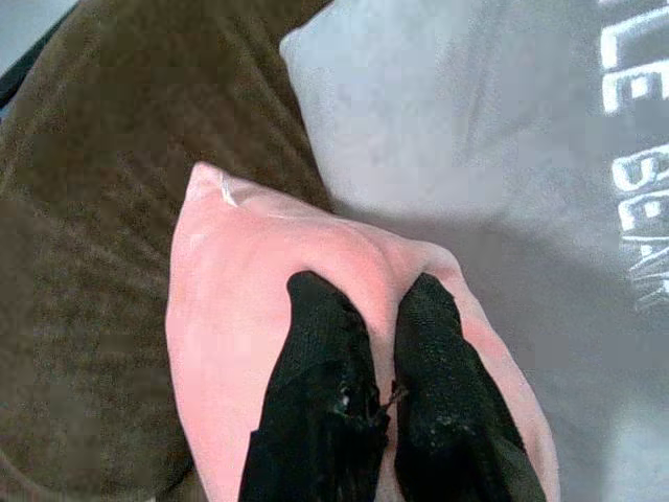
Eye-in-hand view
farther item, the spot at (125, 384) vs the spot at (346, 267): spot at (125, 384)
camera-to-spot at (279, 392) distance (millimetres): 66
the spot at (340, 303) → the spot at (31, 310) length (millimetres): 497
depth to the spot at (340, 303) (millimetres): 76
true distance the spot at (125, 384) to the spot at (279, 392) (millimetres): 514
